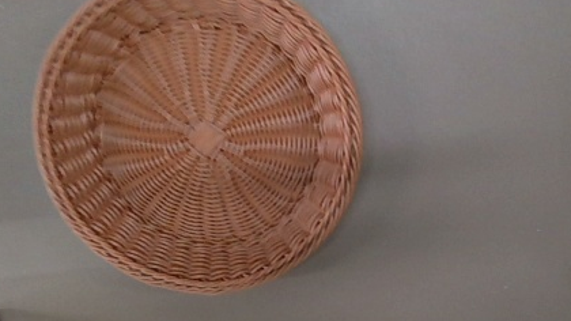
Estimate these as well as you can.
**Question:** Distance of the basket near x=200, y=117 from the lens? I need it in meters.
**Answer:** 0.511 meters

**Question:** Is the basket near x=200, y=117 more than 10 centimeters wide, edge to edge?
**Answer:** Yes

